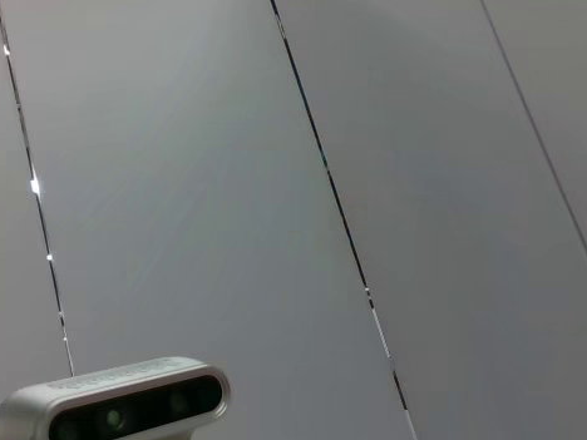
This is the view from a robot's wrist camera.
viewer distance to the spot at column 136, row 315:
94 cm
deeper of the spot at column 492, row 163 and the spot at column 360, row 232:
the spot at column 360, row 232
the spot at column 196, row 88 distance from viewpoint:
106 cm
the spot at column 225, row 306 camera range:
98 cm
